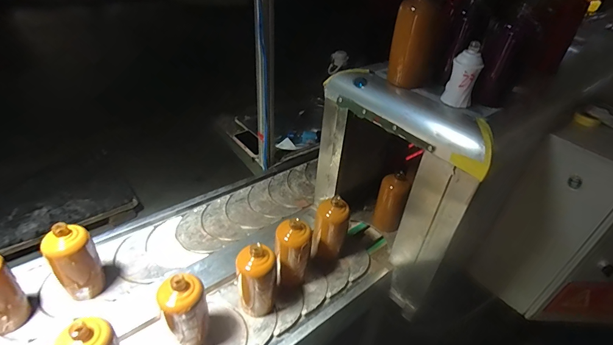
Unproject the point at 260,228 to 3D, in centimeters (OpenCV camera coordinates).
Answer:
(-12.9, 15.8, 100.1)

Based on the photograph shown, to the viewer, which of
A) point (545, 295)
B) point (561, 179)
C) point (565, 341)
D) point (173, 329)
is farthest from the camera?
point (565, 341)

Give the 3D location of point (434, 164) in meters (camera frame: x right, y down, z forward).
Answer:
(0.254, -0.017, 0.685)

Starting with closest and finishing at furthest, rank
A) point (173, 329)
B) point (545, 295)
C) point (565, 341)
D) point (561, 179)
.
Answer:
point (173, 329) → point (561, 179) → point (545, 295) → point (565, 341)

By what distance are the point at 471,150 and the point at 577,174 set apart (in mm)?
309

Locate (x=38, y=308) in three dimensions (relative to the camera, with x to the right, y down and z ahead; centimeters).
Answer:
(-55.2, 28.0, 74.7)

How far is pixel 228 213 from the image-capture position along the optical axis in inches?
40.50

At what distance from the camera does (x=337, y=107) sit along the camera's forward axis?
2.701ft

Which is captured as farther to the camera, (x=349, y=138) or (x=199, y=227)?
(x=199, y=227)

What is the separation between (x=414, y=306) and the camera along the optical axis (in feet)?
2.848

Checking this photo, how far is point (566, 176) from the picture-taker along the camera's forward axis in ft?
2.430

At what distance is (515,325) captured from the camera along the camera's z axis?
1296mm

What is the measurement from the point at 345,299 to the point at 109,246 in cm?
60.4

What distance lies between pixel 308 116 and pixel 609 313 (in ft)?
4.242

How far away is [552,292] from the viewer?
849 millimetres

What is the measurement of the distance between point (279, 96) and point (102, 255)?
98.6cm

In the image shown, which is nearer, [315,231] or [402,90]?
[402,90]

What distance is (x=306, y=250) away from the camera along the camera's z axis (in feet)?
2.672

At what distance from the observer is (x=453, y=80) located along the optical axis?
0.677 m

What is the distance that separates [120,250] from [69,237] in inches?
7.00

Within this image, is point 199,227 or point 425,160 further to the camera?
point 199,227

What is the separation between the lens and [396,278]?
89.2cm

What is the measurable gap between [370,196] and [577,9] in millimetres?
709
